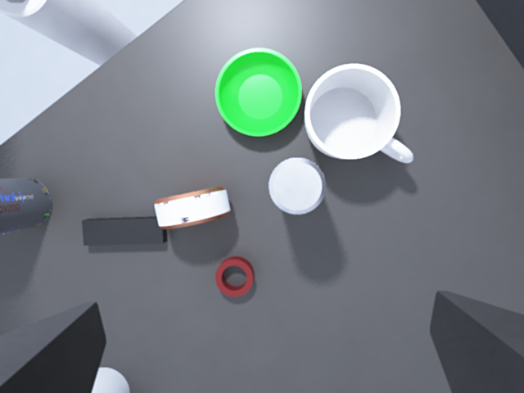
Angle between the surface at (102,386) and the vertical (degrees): 3
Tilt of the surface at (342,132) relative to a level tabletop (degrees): 0
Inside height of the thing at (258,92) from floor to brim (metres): 0.030
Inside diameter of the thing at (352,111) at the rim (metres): 0.088
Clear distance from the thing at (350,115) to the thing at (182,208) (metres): 0.115
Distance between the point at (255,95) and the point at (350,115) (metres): 0.119
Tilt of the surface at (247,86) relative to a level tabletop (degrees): 1
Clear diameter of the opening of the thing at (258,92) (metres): 0.094
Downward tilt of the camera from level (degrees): 84
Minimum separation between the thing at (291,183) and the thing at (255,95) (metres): 0.038
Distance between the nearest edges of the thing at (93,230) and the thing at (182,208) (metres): 0.012
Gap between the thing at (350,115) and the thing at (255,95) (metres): 0.009
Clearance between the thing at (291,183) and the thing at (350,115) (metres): 0.019
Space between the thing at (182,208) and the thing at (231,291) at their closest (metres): 0.057
